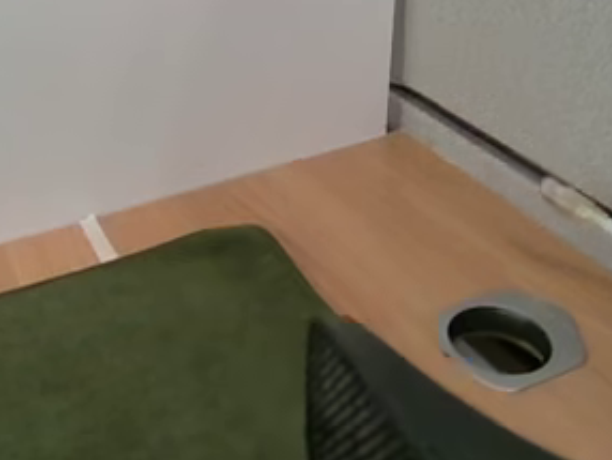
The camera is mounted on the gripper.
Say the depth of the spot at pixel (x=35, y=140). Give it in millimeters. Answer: Approximately 523 millimeters.
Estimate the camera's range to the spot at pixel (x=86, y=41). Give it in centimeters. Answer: Approximately 50.5 centimeters.
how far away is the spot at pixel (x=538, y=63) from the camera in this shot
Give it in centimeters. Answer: Maybe 55.4 centimeters.
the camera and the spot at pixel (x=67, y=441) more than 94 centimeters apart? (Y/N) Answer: N
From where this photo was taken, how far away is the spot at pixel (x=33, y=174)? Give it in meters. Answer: I'd estimate 0.536 meters.
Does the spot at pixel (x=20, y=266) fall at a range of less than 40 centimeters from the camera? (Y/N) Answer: N
